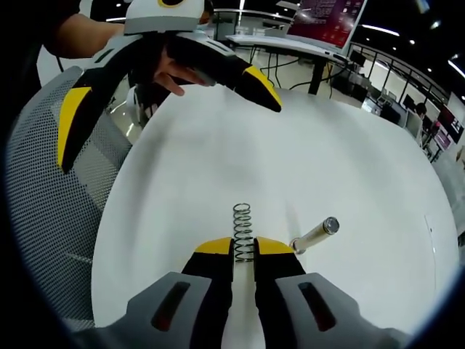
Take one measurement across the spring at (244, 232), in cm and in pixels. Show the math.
Real size ≈ 1.7 cm
Endpoints: (233, 232), (252, 232)
Size in the image = 252 - 233 = 19 px
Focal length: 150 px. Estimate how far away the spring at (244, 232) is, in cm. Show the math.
Distance = focal length · real size / size in the image = 150 · 1.7 / 19 = 13.4 cm
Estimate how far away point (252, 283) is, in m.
0.10
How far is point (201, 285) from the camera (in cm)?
5.1
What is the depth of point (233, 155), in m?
0.19
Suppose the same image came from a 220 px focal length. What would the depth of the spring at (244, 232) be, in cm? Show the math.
Distance = focal length · real size / size in the image = 220 · 1.7 / 19 = 19.7 cm
